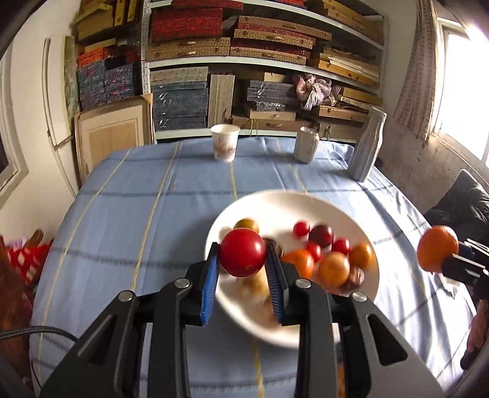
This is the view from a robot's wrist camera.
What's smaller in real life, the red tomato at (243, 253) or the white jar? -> red tomato
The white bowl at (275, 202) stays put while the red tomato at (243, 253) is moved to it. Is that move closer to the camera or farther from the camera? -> farther
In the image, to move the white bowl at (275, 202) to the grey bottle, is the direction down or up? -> up
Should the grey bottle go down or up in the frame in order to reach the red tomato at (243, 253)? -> down
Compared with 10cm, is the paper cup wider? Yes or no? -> no
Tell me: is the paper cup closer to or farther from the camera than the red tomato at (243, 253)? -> farther
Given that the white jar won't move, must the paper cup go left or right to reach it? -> right
